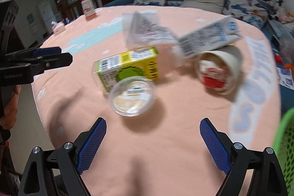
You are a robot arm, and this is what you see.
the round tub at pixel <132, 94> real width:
0.06 m
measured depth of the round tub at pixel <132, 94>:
0.18 m
